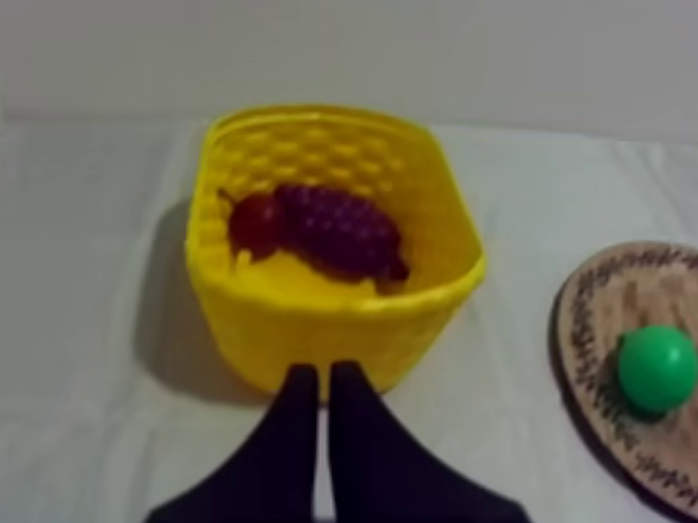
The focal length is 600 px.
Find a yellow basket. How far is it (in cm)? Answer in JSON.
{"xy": [332, 323], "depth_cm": 34.2}
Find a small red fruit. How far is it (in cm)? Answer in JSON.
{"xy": [253, 222], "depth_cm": 50.4}
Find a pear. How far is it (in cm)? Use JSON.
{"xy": [658, 368], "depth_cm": 37.8}
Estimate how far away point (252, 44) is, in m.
0.680
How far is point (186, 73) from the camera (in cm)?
69.9
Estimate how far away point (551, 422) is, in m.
0.403
